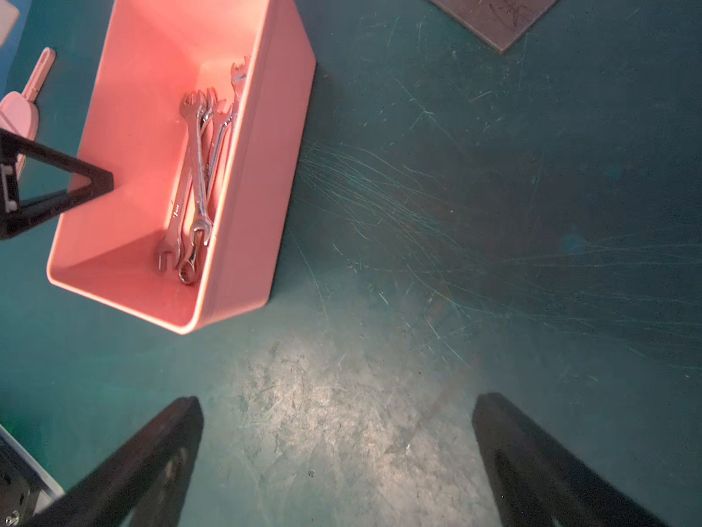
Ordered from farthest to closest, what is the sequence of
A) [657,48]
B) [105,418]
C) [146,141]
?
1. [105,418]
2. [146,141]
3. [657,48]

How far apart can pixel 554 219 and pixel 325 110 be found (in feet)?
0.610

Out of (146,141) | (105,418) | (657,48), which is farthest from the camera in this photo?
(105,418)

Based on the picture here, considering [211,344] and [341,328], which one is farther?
[211,344]

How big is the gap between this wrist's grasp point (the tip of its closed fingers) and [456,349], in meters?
0.128

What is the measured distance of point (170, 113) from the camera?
0.264m

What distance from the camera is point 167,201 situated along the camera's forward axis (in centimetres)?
27.7

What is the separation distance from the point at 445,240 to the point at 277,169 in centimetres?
13.1

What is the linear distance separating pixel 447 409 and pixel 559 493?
13.7 centimetres

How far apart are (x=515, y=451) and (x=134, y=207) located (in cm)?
30.3

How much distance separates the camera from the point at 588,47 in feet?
0.651

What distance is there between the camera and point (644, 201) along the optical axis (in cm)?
18.1

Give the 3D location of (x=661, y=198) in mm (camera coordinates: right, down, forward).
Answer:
(174, -34, 179)

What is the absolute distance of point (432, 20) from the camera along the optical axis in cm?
23.1

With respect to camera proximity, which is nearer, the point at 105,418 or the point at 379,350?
the point at 379,350

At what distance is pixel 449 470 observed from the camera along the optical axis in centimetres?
19.4

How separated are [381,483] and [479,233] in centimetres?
17.0

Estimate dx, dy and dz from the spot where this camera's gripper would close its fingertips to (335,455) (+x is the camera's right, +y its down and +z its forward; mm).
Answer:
(-5, 81, 120)

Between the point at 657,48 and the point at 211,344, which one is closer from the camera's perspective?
the point at 657,48

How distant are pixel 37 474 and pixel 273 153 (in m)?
0.425

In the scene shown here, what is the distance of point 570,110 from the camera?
0.197m

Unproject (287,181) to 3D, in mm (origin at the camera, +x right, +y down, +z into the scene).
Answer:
(-53, -63, 236)

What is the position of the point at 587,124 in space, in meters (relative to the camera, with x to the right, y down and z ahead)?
(0.147, -0.081, 0.193)

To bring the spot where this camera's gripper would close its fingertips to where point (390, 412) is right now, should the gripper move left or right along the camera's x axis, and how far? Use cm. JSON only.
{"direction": "right", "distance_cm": 3.3}

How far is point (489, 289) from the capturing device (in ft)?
0.651

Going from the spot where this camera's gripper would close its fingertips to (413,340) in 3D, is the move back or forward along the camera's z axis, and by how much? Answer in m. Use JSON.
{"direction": "forward", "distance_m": 0.113}

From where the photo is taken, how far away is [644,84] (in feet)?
0.615
